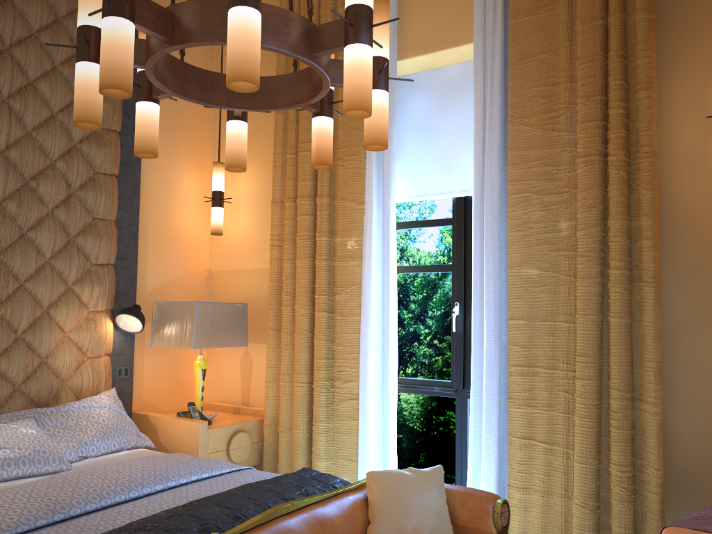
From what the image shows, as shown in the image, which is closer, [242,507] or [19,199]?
[242,507]

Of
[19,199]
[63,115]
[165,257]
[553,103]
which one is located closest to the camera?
[553,103]

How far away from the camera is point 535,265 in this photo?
3267 mm

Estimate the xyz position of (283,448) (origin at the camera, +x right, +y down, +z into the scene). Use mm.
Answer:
(-474, 1101, 4020)

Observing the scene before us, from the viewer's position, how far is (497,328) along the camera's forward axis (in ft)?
11.0

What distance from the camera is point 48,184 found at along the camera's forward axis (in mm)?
3618

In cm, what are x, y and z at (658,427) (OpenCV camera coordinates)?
(140, 68, 286)

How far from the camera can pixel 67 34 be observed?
375 centimetres

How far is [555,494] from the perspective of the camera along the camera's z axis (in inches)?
124

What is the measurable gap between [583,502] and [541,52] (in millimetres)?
2325

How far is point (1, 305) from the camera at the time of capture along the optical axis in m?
3.40

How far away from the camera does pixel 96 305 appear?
3.88 m

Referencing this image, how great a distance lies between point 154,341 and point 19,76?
1755mm

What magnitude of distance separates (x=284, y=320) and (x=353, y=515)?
5.77ft

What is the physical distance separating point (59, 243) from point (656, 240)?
328cm

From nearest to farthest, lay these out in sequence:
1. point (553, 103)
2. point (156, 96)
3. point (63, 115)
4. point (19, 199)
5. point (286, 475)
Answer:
point (156, 96) < point (286, 475) < point (553, 103) < point (19, 199) < point (63, 115)

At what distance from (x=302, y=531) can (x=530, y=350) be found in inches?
62.7

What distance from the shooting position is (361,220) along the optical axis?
3880 mm

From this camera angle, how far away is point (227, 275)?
15.4ft

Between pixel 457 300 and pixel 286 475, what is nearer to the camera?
pixel 286 475

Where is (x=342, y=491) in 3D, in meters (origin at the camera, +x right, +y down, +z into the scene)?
(-0.06, 0.90, 2.62)

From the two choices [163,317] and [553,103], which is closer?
[553,103]

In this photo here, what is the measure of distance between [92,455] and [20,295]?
3.24ft
